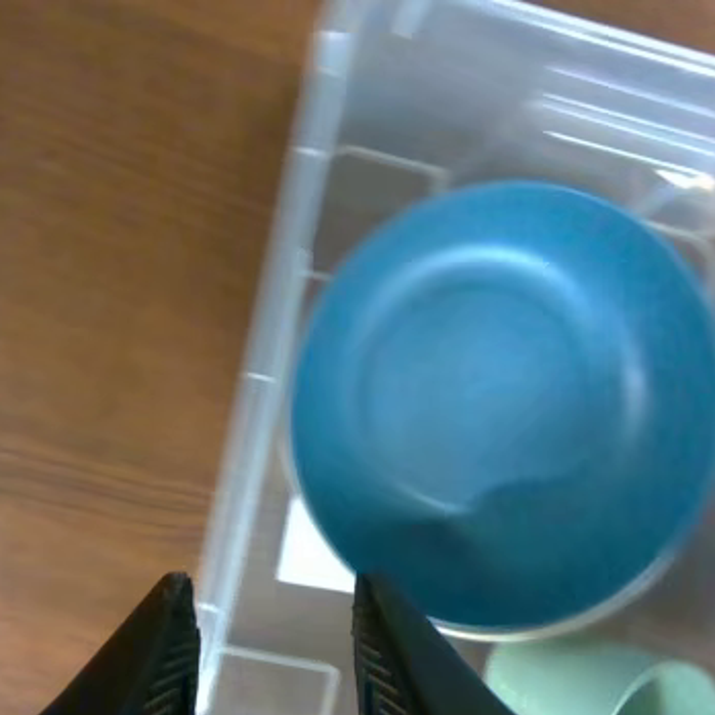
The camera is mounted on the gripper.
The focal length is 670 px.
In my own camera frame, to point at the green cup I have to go down.
